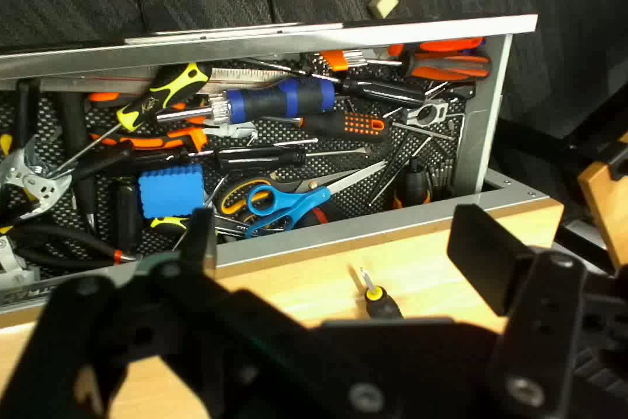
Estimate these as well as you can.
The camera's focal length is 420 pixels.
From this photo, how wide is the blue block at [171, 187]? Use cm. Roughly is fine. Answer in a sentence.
From the image, the width of the blue block at [171, 187] is estimated at 7 cm.
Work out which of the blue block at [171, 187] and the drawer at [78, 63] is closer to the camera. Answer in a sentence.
Weighing the blue block at [171, 187] against the drawer at [78, 63] for camera distance, the nearer is the drawer.
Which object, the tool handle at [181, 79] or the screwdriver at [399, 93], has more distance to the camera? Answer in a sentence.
Of the tool handle at [181, 79] and the screwdriver at [399, 93], the one with the larger depth is the screwdriver.
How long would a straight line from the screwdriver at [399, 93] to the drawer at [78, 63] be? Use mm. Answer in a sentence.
The drawer at [78, 63] lies at a distance from the screwdriver at [399, 93] of about 340 mm.
